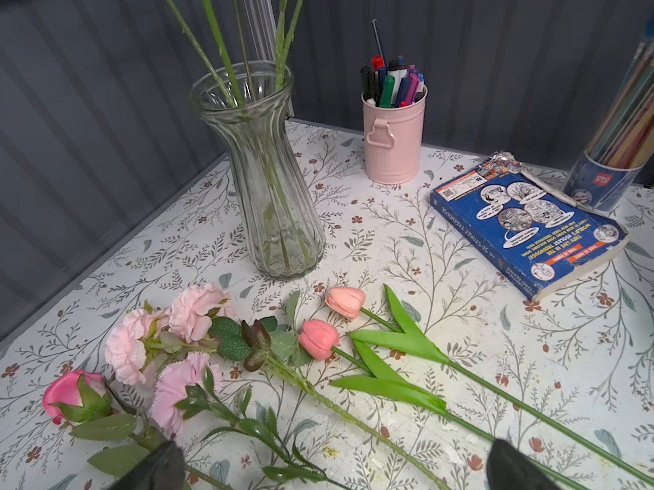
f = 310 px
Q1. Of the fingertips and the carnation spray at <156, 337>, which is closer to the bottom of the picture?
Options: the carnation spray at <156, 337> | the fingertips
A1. the fingertips

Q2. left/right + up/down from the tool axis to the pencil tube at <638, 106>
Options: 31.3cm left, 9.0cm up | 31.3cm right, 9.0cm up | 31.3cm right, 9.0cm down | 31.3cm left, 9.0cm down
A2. 31.3cm right, 9.0cm up

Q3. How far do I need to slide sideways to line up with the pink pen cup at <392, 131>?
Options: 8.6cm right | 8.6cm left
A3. 8.6cm right

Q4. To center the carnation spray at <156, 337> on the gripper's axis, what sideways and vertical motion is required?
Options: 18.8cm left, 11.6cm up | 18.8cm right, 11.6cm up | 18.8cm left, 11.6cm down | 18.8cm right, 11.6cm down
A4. 18.8cm left, 11.6cm down

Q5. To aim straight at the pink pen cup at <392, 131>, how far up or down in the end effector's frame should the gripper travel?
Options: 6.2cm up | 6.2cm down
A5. 6.2cm up

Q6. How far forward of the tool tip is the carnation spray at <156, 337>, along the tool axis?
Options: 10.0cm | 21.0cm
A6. 21.0cm

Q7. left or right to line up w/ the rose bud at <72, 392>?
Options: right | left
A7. left

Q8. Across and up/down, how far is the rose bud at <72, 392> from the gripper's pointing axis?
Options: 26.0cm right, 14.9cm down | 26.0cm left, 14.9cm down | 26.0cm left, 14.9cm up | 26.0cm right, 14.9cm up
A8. 26.0cm left, 14.9cm down

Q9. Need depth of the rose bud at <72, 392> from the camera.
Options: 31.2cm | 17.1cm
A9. 31.2cm

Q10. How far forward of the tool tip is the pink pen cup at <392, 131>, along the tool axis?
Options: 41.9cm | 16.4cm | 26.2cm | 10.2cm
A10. 41.9cm

